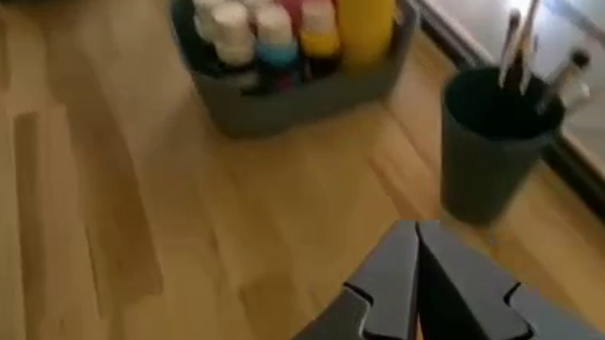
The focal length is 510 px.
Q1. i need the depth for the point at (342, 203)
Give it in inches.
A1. Approx. 16.0 in.

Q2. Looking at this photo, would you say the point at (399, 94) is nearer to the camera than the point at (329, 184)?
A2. No.

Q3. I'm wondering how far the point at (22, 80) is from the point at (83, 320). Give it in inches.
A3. Approx. 11.0 in.

